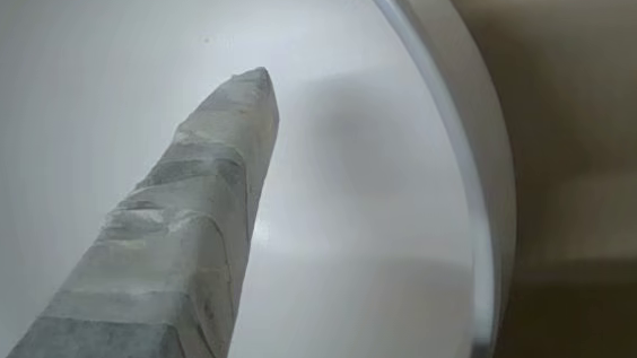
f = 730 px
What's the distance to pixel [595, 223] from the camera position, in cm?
15.2 cm

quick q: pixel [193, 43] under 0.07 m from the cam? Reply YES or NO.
NO

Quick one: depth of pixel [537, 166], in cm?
15.4 cm

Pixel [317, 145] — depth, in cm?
16.3 cm

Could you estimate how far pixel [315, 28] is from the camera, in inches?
5.9 in

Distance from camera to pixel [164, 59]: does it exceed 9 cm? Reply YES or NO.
YES

